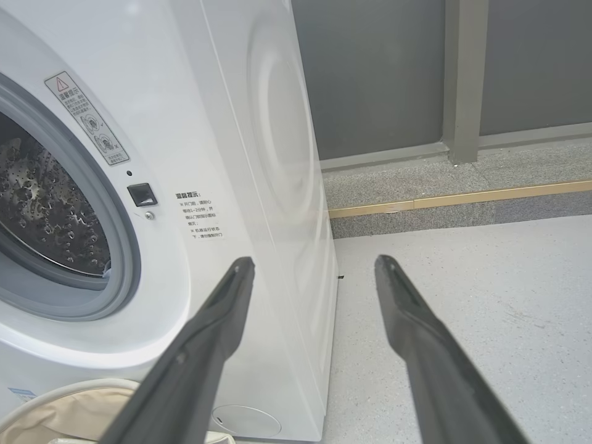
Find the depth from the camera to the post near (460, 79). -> 922 millimeters
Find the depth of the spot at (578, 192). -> 806 millimeters
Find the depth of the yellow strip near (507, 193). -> 847 millimeters
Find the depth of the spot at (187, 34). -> 211 millimeters
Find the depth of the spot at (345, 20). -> 958 millimeters
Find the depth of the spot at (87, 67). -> 225 millimeters
